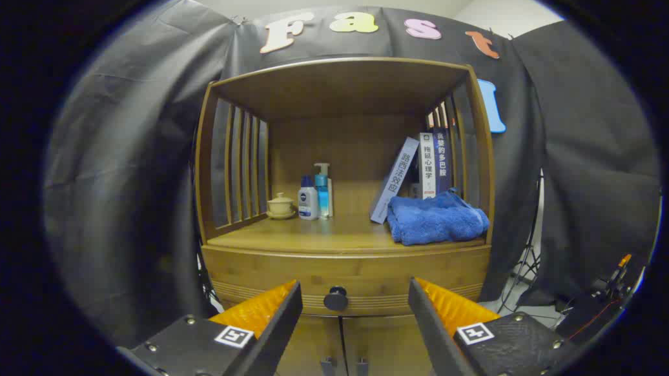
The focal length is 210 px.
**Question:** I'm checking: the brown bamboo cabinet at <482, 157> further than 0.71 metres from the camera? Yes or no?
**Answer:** no

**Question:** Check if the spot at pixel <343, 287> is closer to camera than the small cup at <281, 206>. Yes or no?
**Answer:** yes

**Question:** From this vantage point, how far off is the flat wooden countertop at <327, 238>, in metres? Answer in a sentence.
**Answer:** The camera is separated from the flat wooden countertop at <327, 238> by 0.394 metres.

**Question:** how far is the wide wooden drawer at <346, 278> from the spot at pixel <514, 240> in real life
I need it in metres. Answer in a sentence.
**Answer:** The distance from the spot at pixel <514, 240> to the wide wooden drawer at <346, 278> is 0.972 metres.

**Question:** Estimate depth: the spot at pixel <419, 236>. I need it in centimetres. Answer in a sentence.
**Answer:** The estimated depth of the spot at pixel <419, 236> from the camera is 30.1 centimetres.

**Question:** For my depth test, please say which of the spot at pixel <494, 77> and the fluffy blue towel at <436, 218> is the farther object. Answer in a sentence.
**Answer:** Between the fluffy blue towel at <436, 218> and the spot at pixel <494, 77>, the one that lies farther from the camera is the spot at pixel <494, 77>.

